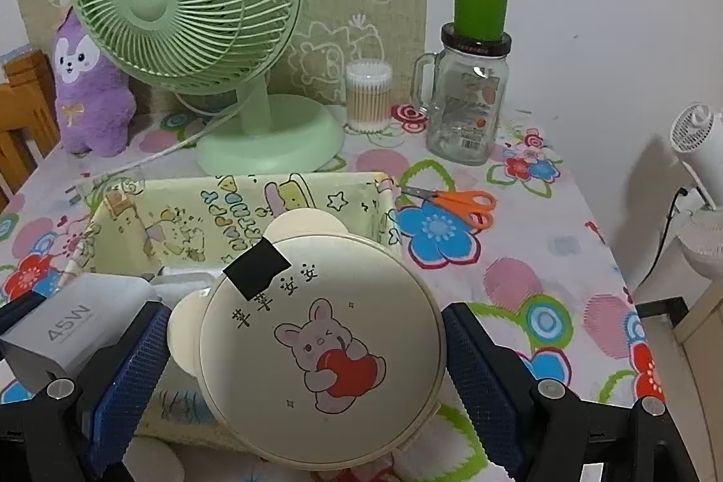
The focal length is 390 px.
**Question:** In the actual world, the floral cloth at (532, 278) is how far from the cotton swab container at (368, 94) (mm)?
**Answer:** ~263 millimeters

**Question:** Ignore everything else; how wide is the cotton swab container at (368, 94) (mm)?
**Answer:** ~51 millimeters

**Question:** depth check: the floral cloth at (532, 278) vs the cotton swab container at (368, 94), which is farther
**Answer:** The cotton swab container

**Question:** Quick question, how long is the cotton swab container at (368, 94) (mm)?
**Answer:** ~87 millimeters

